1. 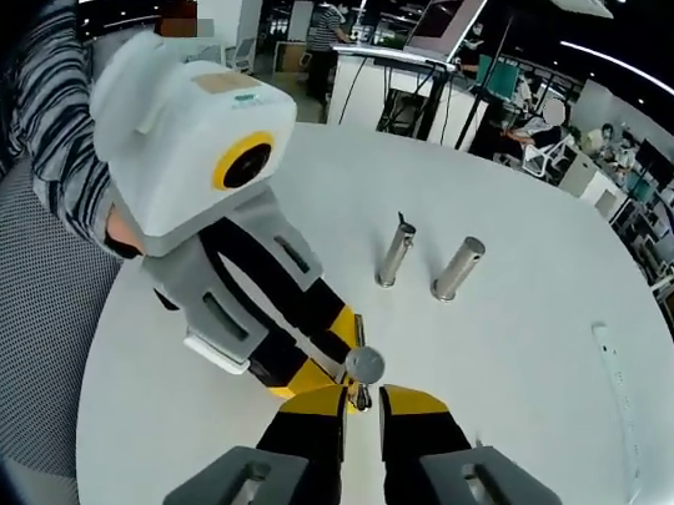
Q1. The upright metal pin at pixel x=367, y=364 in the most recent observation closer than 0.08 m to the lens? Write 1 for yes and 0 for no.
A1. 0

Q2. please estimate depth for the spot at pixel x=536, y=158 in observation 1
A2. approx. 1.685 m

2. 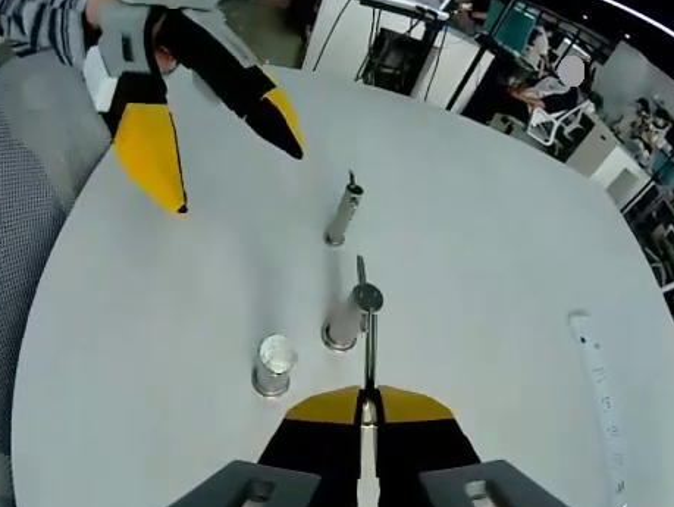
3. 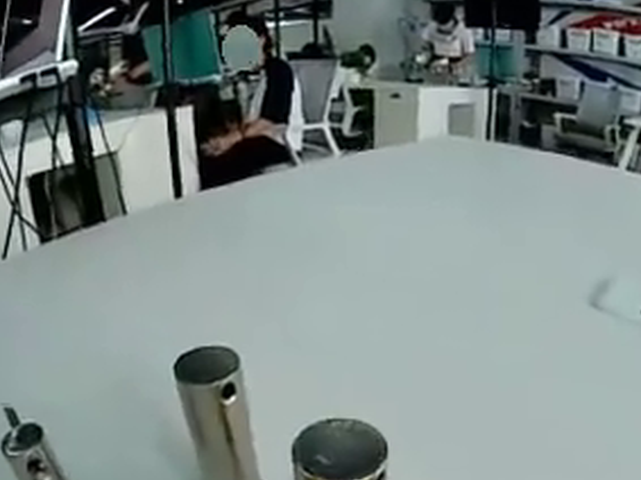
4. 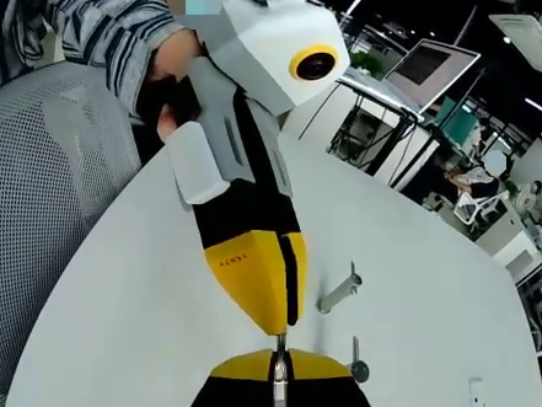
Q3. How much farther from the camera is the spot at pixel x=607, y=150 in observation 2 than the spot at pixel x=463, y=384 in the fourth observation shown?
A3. 1.775 m

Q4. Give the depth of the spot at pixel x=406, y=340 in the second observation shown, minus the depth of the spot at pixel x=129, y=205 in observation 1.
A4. 0.165 m

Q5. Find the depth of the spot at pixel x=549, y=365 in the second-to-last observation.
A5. approx. 0.226 m

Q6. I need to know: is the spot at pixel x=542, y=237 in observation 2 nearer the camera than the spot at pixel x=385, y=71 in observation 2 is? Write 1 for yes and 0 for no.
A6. 1

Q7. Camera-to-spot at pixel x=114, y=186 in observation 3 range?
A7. approx. 1.877 m

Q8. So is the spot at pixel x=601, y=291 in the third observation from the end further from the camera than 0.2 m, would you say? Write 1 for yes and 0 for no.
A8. 1

